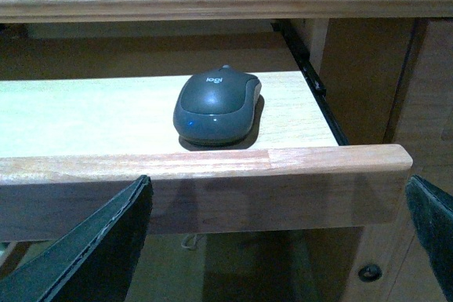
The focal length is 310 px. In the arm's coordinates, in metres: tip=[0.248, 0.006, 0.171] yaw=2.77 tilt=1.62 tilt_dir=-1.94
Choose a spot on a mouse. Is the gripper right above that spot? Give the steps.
Mouse: pixel (216, 102)
Spot straight below the gripper: below the picture
Error right in the picture ≈ -0.032 m
Error up in the picture ≈ 0.122 m
Picture right, in the arm's axes = (cos(yaw), sin(yaw)) = (cos(2.77), sin(2.77)) = (-0.932, 0.363)
Picture up, in the arm's axes = (-sin(yaw), cos(yaw)) = (-0.363, -0.932)
Move = error right × picture right + error up × picture up = -0.032 × (-0.932, 0.363) + 0.122 × (-0.363, -0.932) = (-0.014, -0.125) m
Target = tip + move = (0.248, 0.006) + (-0.014, -0.125) = (0.234, -0.119) m
Distance to move = √((-0.014)² + (-0.125)²) = 0.126 m
Lined up (within 0.02 m)? 0.126 ≥ 0.02, so no
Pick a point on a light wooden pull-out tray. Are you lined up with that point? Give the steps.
Light wooden pull-out tray: pixel (81, 135)
Spot straight below the gripper: below the picture
Error right in the picture ≈ -0.137 m
Error up in the picture ≈ 0.123 m
Picture right, in the arm's axes = (cos(yaw), sin(yaw)) = (cos(2.77), sin(2.77)) = (-0.932, 0.363)
Picture up, in the arm's axes = (-sin(yaw), cos(yaw)) = (-0.363, -0.932)
Move = error right × picture right + error up × picture up = -0.137 × (-0.932, 0.363) + 0.123 × (-0.363, -0.932) = (0.083, -0.164) m
Target = tip + move = (0.248, 0.006) + (0.083, -0.164) = (0.331, -0.158) m
Distance to move = √(0.083² + (-0.164)²) = 0.184 m
Lined up (within 0.02 m)? 0.184 ≥ 0.02, so no
